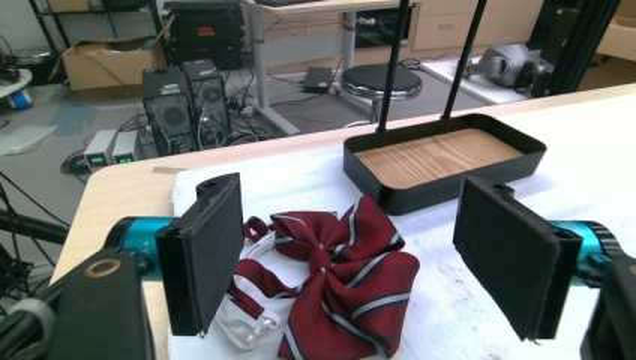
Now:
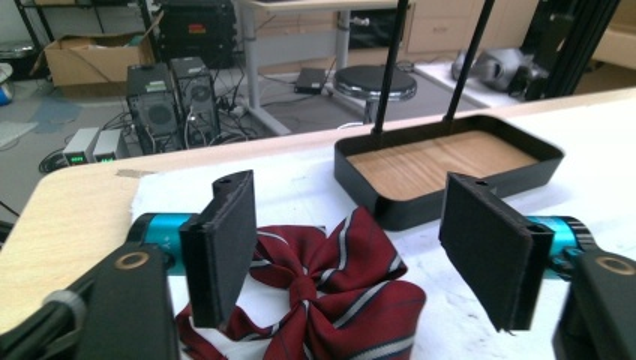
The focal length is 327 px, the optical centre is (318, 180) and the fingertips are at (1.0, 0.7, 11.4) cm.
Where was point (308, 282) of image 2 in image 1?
[324, 254]
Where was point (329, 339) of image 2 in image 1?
[342, 295]
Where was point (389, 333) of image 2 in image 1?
[388, 289]
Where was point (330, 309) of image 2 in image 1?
[342, 275]
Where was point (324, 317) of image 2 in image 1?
[338, 280]
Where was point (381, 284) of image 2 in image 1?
[383, 254]
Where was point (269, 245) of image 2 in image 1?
[291, 226]
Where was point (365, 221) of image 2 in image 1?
[370, 206]
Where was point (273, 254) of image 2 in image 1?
[295, 233]
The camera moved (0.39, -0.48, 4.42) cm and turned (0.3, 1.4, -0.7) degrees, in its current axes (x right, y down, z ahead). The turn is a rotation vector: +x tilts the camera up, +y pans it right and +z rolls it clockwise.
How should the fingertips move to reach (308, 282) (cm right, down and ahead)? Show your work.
In image 1: (324, 254)
Lens distortion: small
Without the rotation = (324, 254) rotated by (-0.3, -1.4, 0.7) degrees = (315, 256)
Shift in y = 256 - 282 = -26 px
Pixels from centre = 256 - 180 = 76 px
Depth = (focal length × move down - pixels from centre × move ahead) / shift = (327 × (-0.48) - 76 × 4.42) / (-26) = (-156.96 - 335.92) / (-26) = -492.88 / (-26) = 19.0 cm
Right of the camera = (x - centre x) × depth / focal length = (308 - 318) × 19.0 / 327 = -0.6 cm
Down from the camera = (y - centre y) × depth / focal length = (282 - 180) × 19.0 / 327 = 5.9 cm
From the fingertips = (right, down, depth) - fingertips = (-0.6, 5.9, 19.0) - (1.0, 0.7, 11.4) = (-1.6, 5.2, 7.6) cm
Between the fingers? no
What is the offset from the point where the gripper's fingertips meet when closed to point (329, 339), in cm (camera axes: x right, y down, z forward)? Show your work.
In image 1: (342, 295)
Lens distortion: small
Without the rotation = (342, 295) rotated by (-0.3, -1.4, 0.7) degrees = (333, 297)
Shift in y = 297 - 339 = -42 px
Pixels from centre = 297 - 180 = 117 px
Depth = (focal length × move down - pixels from centre × move ahead) / shift = (327 × (-0.48) - 117 × 4.42) / (-42) = (-156.96 - 517.14) / (-42) = -674.1 / (-42) = 16.1 cm
Right of the camera = (x - centre x) × depth / focal length = (329 - 318) × 16.1 / 327 = 0.5 cm
Down from the camera = (y - centre y) × depth / focal length = (339 - 180) × 16.1 / 327 = 7.8 cm
From the fingertips = (right, down, depth) - fingertips = (0.5, 7.8, 16.1) - (1.0, 0.7, 11.4) = (-0.5, 7.1, 4.7) cm
Between the fingers? no
